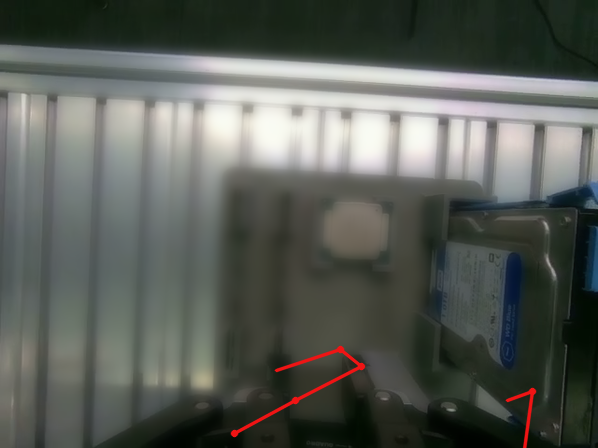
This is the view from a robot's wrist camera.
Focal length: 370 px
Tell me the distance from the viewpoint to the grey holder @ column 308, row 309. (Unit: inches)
11.5 inches
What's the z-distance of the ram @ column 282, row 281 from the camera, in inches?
11.4 inches
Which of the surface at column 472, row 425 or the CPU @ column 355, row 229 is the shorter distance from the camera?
The surface at column 472, row 425
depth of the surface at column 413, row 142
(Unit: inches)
11.7 inches
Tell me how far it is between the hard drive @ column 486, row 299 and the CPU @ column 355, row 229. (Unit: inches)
4.1 inches
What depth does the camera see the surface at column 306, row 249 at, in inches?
11.5 inches
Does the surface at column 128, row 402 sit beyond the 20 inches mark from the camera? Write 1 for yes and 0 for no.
0
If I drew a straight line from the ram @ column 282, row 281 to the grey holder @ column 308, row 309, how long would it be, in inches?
1.2 inches
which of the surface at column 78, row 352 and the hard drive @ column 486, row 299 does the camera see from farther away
The surface at column 78, row 352
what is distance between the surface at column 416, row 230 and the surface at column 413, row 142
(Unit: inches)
2.8 inches
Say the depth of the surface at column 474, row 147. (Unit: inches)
11.8 inches
